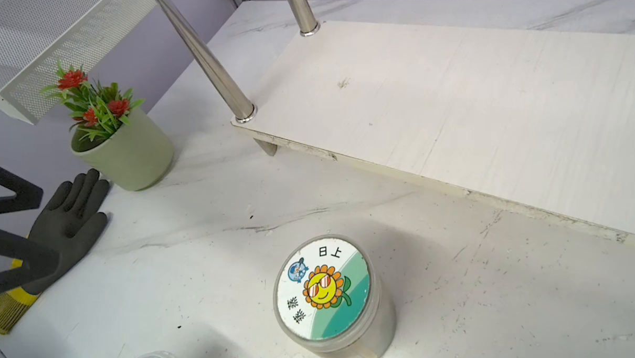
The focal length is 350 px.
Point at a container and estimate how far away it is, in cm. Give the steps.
Pixel: (334, 308)
Opposite edges: (285, 331), (380, 280)
Size in pixels = √((380 - 285)² + (331 - 280)²) = 108 px
True size ≈ 7.8 cm
Depth = focal length × true size / size in pixels = 350 × 7.8 / 108 = 25.3 cm
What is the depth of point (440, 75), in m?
0.380
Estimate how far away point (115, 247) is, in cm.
49.5
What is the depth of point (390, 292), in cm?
34.2
